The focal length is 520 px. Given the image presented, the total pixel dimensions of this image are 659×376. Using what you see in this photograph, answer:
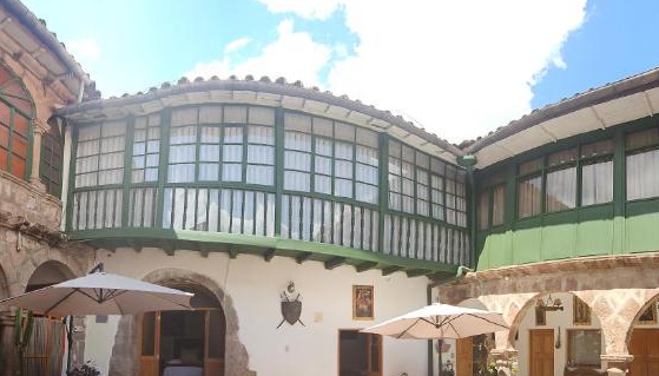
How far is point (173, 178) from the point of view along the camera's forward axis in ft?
31.3

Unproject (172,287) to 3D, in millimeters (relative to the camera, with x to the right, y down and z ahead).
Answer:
(-3175, 1993, 10214)

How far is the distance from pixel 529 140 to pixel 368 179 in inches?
127

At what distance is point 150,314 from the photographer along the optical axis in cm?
1000

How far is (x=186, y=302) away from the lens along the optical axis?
6.87m

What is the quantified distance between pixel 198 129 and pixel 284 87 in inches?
71.0

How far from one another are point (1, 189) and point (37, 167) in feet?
3.82

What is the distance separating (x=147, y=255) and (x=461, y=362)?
23.4ft

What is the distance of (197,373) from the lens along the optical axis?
1055 centimetres

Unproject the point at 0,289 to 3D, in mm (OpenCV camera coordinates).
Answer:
(-5134, 1580, 7694)

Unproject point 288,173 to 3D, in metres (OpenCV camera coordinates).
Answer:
(-0.83, -0.26, 9.96)

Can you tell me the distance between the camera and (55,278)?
1005 centimetres

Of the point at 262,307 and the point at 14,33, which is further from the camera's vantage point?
the point at 262,307

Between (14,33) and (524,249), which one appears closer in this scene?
(14,33)

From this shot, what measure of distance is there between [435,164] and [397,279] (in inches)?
106

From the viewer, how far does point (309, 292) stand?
1037 cm

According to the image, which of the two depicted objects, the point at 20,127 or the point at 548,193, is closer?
the point at 20,127

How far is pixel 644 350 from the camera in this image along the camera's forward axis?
12119 millimetres

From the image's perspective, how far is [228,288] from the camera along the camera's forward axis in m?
9.88

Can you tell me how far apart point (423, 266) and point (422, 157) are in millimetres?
2417

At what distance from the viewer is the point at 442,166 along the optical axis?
39.7 ft
